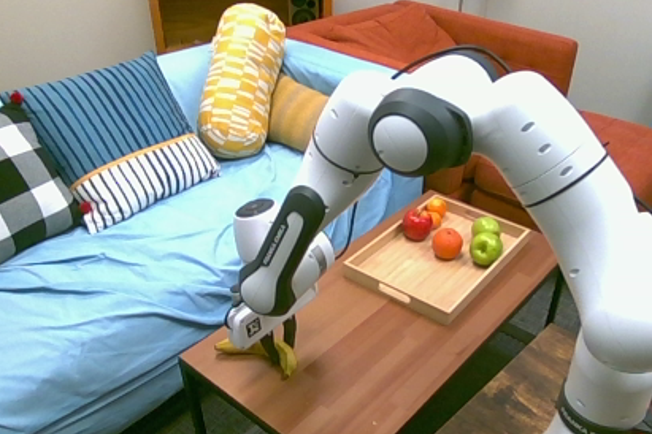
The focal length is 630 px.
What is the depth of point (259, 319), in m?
1.132
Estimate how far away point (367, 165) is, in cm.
84.2
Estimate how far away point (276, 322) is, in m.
1.166
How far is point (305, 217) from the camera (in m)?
0.874
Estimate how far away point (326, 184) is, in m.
0.859
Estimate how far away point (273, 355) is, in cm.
120.2
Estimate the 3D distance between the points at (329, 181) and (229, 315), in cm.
36.4
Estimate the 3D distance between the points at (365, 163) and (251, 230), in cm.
27.8
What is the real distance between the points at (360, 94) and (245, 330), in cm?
51.1
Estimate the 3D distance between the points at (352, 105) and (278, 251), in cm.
24.7
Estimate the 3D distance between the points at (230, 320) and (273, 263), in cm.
22.0
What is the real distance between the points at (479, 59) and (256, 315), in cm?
59.8
